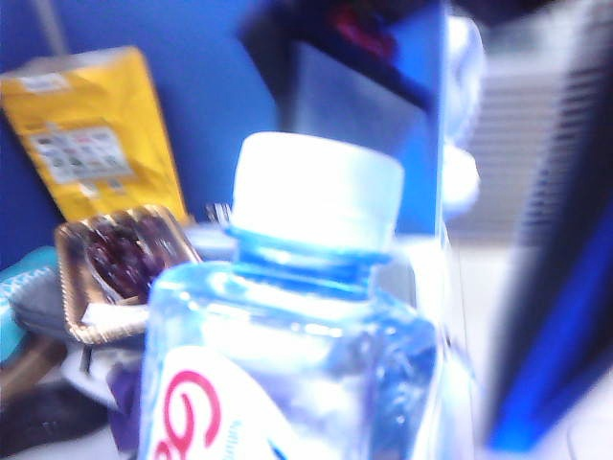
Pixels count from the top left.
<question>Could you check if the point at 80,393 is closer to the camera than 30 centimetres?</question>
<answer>no</answer>
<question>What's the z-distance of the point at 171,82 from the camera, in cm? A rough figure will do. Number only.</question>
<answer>66</answer>
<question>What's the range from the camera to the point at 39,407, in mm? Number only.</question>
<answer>416</answer>
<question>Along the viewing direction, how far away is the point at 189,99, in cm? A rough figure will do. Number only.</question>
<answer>67</answer>
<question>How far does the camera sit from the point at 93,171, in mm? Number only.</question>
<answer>656</answer>
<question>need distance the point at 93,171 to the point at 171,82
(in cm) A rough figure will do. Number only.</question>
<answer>18</answer>
